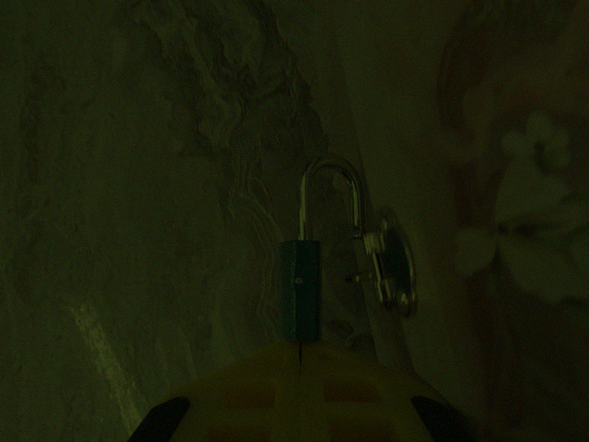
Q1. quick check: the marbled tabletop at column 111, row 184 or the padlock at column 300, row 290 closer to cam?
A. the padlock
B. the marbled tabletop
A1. A

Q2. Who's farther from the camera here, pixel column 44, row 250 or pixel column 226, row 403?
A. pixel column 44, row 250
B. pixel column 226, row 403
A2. A

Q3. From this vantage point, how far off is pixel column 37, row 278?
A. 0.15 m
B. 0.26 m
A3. A

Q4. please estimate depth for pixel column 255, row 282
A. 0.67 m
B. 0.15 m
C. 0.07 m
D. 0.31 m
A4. B

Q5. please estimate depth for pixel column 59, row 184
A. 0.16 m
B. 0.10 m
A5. A

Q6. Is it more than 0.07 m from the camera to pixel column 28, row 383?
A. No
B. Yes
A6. B

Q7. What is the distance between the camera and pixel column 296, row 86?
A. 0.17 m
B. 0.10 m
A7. A

